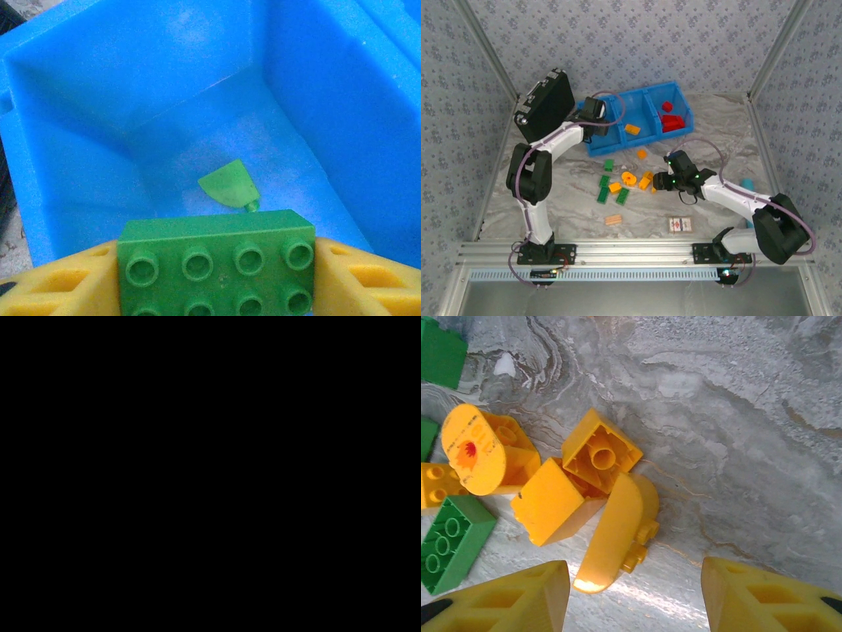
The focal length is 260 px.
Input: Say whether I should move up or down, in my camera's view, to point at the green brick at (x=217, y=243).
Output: Up
